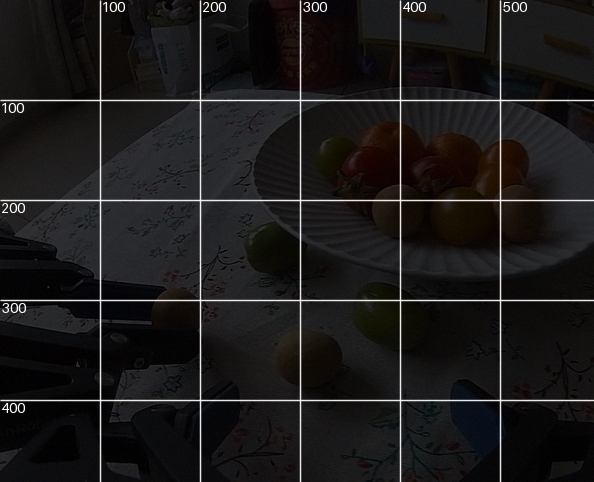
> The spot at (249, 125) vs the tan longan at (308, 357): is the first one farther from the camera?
yes
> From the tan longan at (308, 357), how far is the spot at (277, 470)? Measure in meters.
0.047 meters
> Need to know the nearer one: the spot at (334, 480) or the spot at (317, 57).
the spot at (334, 480)
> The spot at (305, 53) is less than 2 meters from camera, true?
yes
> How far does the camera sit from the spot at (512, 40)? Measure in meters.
0.847 meters
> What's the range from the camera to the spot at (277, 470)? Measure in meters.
0.137 meters
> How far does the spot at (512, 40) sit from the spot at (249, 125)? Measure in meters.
0.861 meters
